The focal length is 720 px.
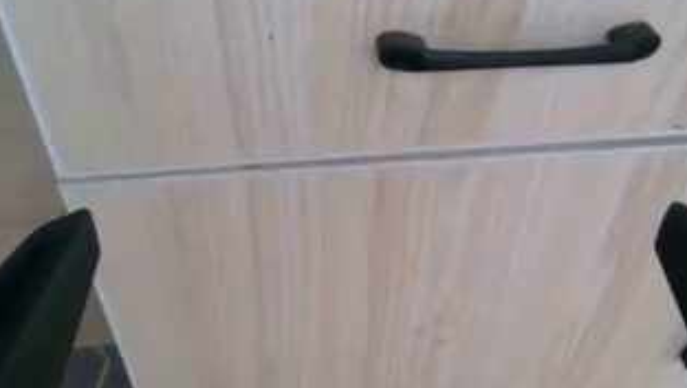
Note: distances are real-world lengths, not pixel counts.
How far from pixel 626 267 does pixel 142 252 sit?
336 millimetres

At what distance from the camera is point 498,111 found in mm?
421

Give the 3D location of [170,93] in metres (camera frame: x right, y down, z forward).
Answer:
(-0.087, -0.050, 0.367)

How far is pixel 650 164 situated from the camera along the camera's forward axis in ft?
1.53

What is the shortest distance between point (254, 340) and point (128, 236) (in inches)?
5.27

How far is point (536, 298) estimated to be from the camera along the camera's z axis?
1.740ft

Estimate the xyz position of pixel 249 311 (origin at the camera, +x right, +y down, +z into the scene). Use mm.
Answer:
(-66, 83, 502)

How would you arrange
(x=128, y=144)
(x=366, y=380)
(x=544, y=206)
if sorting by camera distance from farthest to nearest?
1. (x=366, y=380)
2. (x=544, y=206)
3. (x=128, y=144)

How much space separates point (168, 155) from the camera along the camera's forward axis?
39.7 centimetres

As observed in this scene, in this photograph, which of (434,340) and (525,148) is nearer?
(525,148)

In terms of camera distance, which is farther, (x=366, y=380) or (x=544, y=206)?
(x=366, y=380)

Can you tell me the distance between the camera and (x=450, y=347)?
1.831 ft

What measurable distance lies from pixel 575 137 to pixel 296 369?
0.869ft

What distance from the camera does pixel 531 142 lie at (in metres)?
0.45

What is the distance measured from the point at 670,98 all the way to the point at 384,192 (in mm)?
178

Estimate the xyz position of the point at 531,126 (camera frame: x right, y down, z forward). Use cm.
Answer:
(11.1, -3.9, 43.6)

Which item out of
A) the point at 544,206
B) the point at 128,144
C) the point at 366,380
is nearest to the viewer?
the point at 128,144

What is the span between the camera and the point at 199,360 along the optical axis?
524 mm

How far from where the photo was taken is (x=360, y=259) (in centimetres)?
48.6

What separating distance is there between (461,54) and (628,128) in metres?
0.14

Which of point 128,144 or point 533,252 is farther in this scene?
point 533,252

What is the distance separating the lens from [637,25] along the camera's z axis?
1.266ft

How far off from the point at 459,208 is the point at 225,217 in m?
0.15
